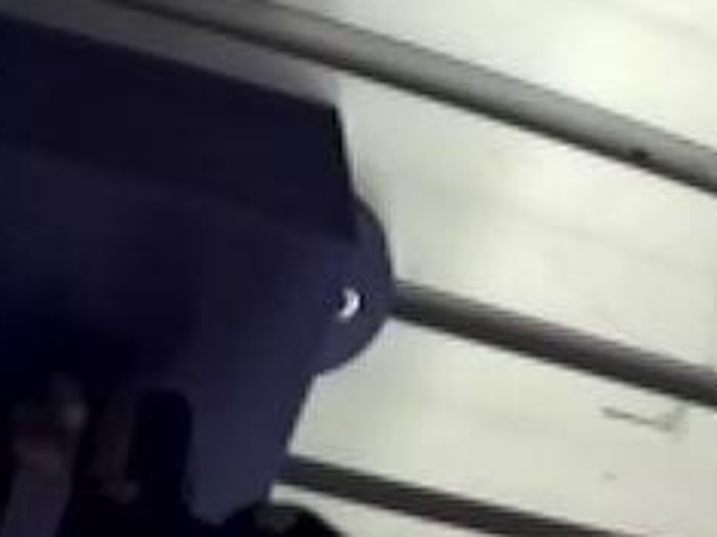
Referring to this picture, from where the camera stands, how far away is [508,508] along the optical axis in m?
0.28

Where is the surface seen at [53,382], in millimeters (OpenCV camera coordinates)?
(-45, 17, 168)

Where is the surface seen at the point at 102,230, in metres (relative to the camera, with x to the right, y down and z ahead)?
(-0.037, -0.006, 0.167)

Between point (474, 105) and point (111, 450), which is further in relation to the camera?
point (474, 105)

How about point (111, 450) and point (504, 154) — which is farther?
point (504, 154)

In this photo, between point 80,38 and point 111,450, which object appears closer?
point 111,450

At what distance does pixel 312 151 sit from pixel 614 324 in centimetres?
9.4

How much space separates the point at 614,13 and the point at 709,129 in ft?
0.11

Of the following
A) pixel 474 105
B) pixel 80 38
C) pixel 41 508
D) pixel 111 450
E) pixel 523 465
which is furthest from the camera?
pixel 523 465

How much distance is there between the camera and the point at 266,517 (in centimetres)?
13.0

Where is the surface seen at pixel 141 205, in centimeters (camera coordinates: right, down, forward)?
(-3.1, -0.9, 16.6)

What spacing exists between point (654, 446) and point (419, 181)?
91mm

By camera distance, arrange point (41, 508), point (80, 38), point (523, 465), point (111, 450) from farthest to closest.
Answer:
1. point (523, 465)
2. point (80, 38)
3. point (41, 508)
4. point (111, 450)

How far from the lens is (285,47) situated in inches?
9.22

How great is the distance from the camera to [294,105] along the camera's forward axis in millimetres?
227

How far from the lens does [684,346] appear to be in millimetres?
264

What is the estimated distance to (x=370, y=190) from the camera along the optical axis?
24.5 centimetres

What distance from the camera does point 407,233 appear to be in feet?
0.82

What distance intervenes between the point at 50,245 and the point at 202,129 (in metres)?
0.04

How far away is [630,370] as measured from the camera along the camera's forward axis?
272 mm

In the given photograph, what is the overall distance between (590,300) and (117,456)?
136mm

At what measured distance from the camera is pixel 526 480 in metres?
0.28

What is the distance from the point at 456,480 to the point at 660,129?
9.5cm
